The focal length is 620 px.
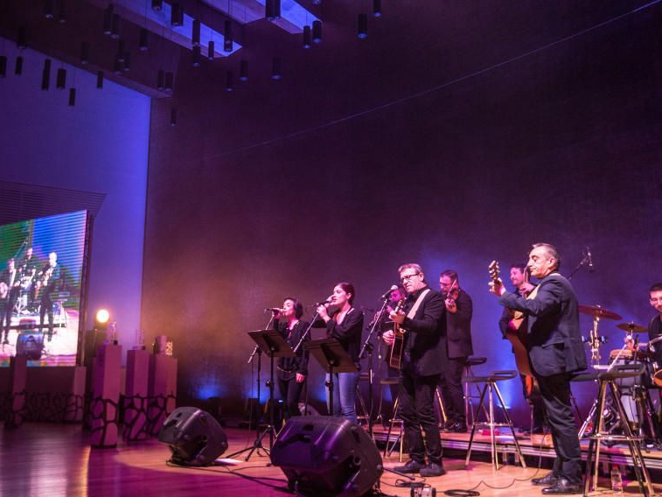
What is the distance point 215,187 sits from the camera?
10.6 metres

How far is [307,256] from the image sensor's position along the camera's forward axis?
30.1ft

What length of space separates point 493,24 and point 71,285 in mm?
7070

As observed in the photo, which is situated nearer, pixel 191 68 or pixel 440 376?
pixel 440 376

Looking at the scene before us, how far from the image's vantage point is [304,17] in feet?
32.1

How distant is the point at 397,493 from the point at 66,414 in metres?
7.50

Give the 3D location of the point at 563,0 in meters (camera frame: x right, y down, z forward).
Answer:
(2.57, -2.75, 7.09)

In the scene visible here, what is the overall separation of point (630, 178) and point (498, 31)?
243cm

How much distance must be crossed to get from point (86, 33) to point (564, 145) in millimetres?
8285

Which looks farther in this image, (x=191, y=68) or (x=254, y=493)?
(x=191, y=68)

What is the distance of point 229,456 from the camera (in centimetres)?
560

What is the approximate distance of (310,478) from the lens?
12.0ft

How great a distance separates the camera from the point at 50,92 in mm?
11482

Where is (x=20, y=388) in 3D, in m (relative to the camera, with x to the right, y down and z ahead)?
(-4.56, 2.06, 8.92)

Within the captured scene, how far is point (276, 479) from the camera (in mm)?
4287

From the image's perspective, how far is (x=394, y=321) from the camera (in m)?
4.61

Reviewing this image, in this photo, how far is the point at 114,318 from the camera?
11.2 metres

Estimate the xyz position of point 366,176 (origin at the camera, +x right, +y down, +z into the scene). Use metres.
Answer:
(0.49, -1.00, 8.68)

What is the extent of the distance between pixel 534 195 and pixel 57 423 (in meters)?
7.94

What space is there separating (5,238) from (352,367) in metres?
8.05

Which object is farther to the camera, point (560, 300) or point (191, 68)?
point (191, 68)

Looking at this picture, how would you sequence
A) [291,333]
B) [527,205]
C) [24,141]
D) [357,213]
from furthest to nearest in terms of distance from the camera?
[24,141]
[357,213]
[527,205]
[291,333]

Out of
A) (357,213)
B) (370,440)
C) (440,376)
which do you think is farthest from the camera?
(357,213)
